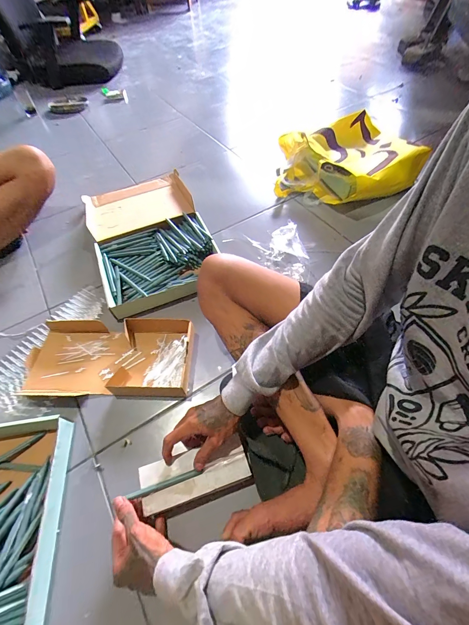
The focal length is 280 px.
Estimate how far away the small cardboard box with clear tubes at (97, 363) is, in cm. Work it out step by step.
Edge pixels: (28, 356), (192, 359)
Actual span ~ 36.4 cm
Span in the image = sqrt((192 - 28)**2 + (359 - 356)**2) = 164 px
Depth = focal length * actual span / span in the image = 280 * 36.4 / 164 = 62.1 cm
